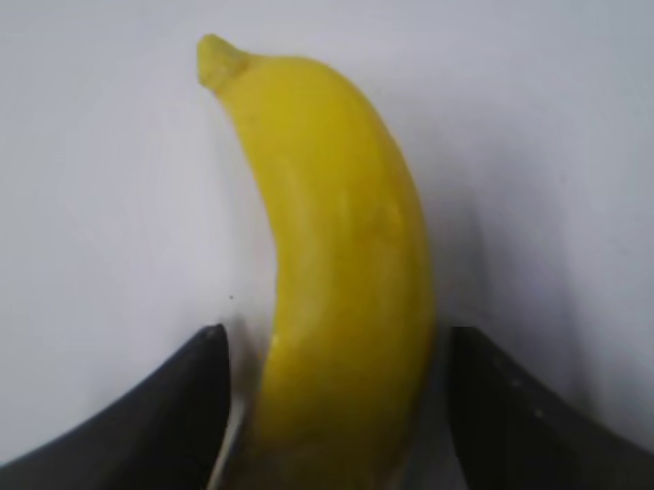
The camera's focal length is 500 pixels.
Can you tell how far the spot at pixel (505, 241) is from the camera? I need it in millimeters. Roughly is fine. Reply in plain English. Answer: Somewhere near 128 mm.
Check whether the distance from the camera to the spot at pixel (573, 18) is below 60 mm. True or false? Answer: false
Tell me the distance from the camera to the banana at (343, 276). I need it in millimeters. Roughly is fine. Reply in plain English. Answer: Around 90 mm.
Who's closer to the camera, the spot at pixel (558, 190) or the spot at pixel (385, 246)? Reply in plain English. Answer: The spot at pixel (385, 246), by the look of it.
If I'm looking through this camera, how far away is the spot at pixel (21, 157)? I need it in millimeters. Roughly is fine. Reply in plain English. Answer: Looks like 143 mm.
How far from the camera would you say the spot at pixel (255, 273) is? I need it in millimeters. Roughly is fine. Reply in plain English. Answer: Roughly 135 mm.
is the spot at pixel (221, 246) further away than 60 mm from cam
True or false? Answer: true
